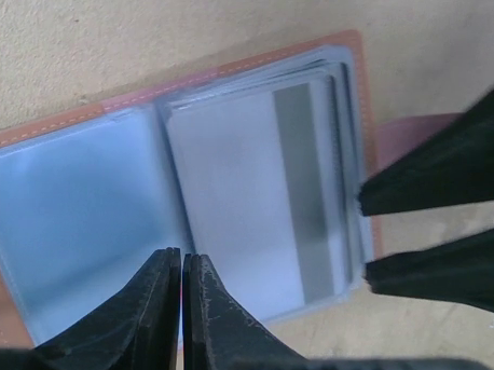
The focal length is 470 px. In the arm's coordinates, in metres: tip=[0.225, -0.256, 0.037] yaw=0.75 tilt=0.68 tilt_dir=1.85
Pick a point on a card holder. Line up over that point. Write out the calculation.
Card holder: at (214, 164)
Spot straight below the gripper: (159, 234)
Offset right in the image ≈ 0.015 m
Offset up in the image ≈ 0.029 m
Image right, in the arm's axes = (cos(yaw), sin(yaw)) = (cos(0.75), sin(0.75)) = (0.732, 0.682)
Image up, in the arm's axes = (-sin(yaw), cos(yaw)) = (-0.682, 0.732)
Move = offset right · image right + offset up · image up = 0.015 · (0.732, 0.682) + 0.029 · (-0.682, 0.732) = (-0.009, 0.031) m
Target = tip + move = (0.225, -0.256) + (-0.009, 0.031) = (0.216, -0.225) m
Distance to move = √((-0.009)² + 0.031²) = 0.032 m
Lined up to begin with (within 0.02 m)? 0.032 ≥ 0.02, so no
